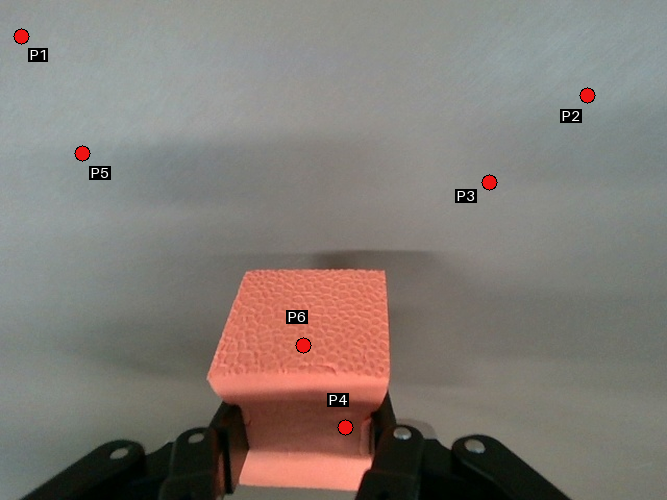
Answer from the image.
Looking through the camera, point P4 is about 14 centimetres away.
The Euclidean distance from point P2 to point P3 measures 5 centimetres.
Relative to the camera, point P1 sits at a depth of 19 centimetres.
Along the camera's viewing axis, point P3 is 19 centimetres out.
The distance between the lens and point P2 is 17 centimetres.
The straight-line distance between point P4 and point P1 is 23 centimetres.
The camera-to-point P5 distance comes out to 20 centimetres.
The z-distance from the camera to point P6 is 13 centimetres.
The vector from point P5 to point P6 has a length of 16 centimetres.
